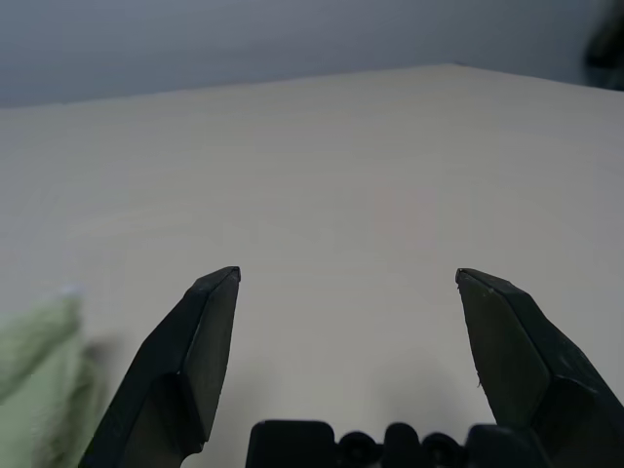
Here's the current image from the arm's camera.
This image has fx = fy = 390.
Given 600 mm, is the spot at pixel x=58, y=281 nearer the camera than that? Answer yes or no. Yes
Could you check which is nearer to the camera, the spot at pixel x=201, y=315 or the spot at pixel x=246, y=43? Of the spot at pixel x=246, y=43 and the spot at pixel x=201, y=315, the one nearer the lens is the spot at pixel x=201, y=315.
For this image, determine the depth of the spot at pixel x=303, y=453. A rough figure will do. The spot at pixel x=303, y=453 sits 59 mm from the camera.
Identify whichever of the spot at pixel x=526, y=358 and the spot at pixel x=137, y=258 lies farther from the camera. Of the spot at pixel x=526, y=358 and the spot at pixel x=137, y=258, the more remote from the camera is the spot at pixel x=137, y=258.
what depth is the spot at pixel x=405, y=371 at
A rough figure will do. From where the picture was taken, the spot at pixel x=405, y=371 is about 207 mm away.
